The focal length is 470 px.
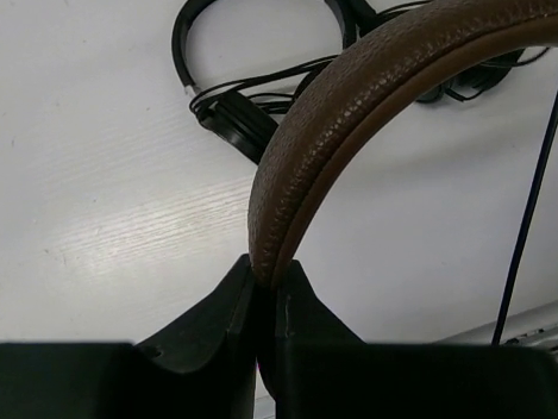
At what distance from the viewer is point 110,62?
0.401 meters

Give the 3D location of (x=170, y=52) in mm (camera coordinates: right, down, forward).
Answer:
(-92, -133, 400)

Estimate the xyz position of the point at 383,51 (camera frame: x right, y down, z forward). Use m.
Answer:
(0.023, -0.035, 0.103)

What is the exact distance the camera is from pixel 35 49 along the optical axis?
0.403 m

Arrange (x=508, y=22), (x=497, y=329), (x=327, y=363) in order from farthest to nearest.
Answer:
(x=497, y=329), (x=508, y=22), (x=327, y=363)

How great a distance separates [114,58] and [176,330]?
14.53 inches

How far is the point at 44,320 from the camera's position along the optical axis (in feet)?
1.298

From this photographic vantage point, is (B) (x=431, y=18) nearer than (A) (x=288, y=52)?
Yes

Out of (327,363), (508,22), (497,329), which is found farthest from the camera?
(497,329)

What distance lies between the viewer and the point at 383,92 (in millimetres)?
101

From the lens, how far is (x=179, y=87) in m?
0.399

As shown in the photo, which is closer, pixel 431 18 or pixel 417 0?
pixel 431 18

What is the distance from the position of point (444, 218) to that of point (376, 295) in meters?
0.087

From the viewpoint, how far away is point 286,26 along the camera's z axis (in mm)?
398

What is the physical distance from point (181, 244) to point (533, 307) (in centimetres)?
30.2

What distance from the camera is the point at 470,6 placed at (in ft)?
0.332

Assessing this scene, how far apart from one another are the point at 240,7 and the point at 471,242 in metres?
0.279

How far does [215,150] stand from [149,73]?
88mm

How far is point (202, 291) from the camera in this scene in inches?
15.51

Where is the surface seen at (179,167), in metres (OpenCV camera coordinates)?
(-0.084, -0.036, 0.397)

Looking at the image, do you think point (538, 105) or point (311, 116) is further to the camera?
point (538, 105)

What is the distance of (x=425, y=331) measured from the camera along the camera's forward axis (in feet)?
1.277

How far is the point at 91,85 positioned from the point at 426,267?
0.324 meters
